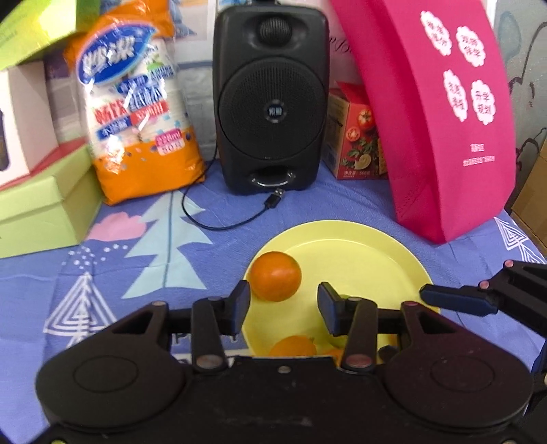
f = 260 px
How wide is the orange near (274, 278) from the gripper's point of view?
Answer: approx. 4 cm
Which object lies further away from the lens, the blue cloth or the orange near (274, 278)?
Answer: the blue cloth
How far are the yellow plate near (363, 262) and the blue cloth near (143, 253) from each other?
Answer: approx. 23 cm
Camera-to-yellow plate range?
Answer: approx. 26 cm
